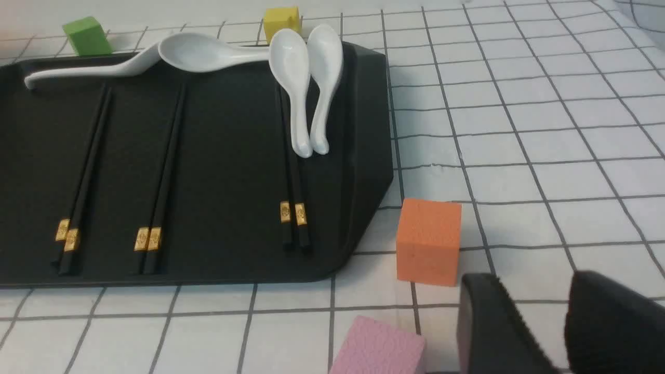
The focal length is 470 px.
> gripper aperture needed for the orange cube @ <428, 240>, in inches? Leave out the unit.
1.4
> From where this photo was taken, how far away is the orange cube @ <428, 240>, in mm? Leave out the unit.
264
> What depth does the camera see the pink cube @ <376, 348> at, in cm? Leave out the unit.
22.7
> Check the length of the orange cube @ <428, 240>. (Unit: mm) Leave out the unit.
50
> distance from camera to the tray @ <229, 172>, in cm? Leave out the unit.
38.2
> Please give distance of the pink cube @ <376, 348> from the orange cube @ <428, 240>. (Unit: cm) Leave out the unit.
6.9
